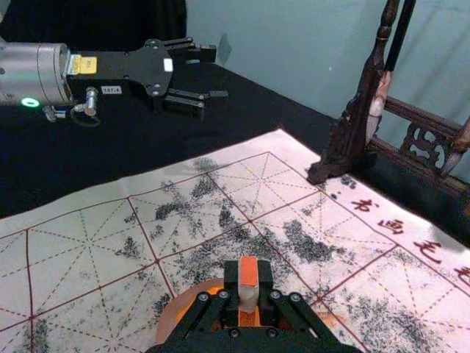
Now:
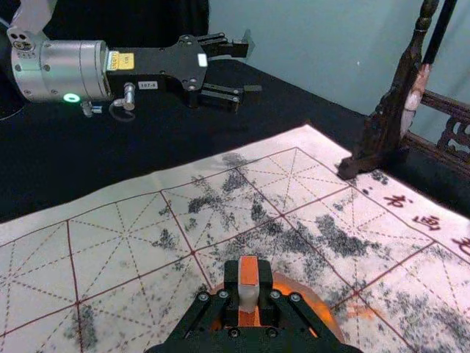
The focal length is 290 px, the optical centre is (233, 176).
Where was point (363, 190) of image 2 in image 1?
[332, 195]
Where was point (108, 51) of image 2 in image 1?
[70, 54]
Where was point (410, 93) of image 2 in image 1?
[374, 99]
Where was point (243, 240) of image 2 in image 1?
[209, 247]
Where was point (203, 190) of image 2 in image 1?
[172, 196]
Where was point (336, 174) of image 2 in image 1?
[306, 179]
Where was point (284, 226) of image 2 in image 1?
[251, 232]
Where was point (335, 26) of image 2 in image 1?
[308, 31]
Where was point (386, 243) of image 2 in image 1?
[351, 247]
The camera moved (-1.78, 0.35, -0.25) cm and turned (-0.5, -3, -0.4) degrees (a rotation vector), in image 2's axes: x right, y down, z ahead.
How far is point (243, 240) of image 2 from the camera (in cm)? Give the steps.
Match in image 1: (209, 247)
Lens distortion: small
With the camera's turn undone = (209, 247) rotated by (0.5, 3, 0.4) degrees = (224, 244)
Shift in x = 224 - 243 = -19 px
Pixels from centre = 224 - 233 = -9 px
Depth = (focal length * move right - pixels from centre * move ahead) / shift = (290 * (-1.78) - (-9) * (-0.25)) / (-19) = (-516.2 - 2.25) / (-19) = -518.45 / (-19) = 27.3 cm
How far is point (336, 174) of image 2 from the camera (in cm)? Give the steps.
Match in image 1: (306, 179)
Lens distortion: small
With the camera's turn undone = (306, 179) rotated by (0.5, 3, 0.4) degrees = (322, 177)
Shift in x = 322 - 336 = -14 px
Pixels from centre = 322 - 233 = 89 px
Depth = (focal length * move right - pixels from centre * move ahead) / shift = (290 * (-1.78) - 89 * (-0.25)) / (-14) = (-516.2 - (-22.25)) / (-14) = -493.95 / (-14) = 35.3 cm
